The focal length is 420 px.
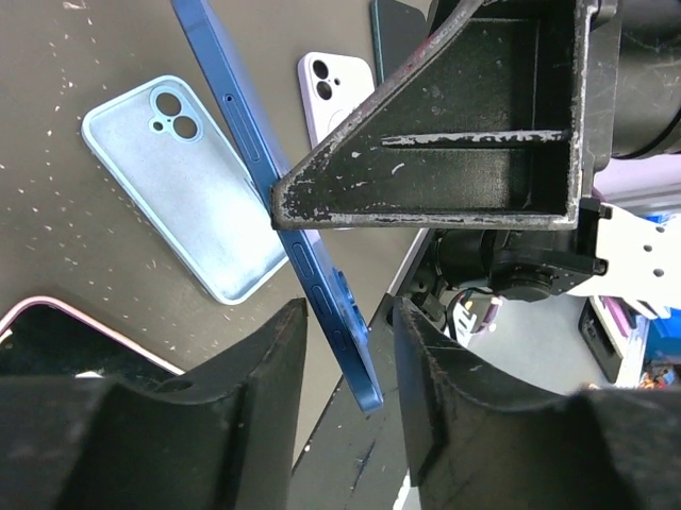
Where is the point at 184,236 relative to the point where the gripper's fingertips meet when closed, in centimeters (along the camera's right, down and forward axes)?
(-10.9, -3.2, 13.0)

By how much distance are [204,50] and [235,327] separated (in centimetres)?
22.0

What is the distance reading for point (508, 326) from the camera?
0.506 m

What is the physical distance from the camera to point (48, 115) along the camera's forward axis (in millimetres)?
239

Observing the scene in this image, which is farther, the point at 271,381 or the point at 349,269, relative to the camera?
the point at 349,269

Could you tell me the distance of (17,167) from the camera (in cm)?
22.9

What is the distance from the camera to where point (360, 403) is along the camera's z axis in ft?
0.454

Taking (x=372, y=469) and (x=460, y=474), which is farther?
(x=372, y=469)

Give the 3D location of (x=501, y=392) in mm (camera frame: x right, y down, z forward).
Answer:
(25, 22, 67)

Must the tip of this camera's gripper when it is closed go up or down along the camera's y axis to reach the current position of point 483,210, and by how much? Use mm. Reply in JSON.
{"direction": "up", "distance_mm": 32}

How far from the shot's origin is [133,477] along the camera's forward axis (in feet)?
0.130

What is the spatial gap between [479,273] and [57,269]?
0.323m

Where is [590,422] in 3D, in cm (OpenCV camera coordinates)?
(1.9, 1.3, 3.2)

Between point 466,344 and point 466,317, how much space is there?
0.099 feet

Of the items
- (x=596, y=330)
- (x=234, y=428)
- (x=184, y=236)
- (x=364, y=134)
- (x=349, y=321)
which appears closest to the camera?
(x=234, y=428)

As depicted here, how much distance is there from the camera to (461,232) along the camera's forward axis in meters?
0.401

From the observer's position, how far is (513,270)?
0.327m

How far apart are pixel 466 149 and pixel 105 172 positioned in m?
0.232

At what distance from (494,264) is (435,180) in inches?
9.45

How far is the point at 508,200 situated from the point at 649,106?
0.068 m

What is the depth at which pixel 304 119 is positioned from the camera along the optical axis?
0.349m

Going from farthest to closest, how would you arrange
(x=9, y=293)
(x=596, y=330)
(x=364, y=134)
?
(x=596, y=330) → (x=9, y=293) → (x=364, y=134)

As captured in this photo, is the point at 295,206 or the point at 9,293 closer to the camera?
the point at 295,206

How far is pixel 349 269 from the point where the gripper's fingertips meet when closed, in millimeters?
218

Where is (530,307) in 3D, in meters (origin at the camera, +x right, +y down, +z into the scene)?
(0.240, 0.067, 0.538)

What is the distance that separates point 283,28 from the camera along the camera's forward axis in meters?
0.341

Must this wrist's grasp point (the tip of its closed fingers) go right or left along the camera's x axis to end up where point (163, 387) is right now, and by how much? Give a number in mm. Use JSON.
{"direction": "left", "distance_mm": 33}
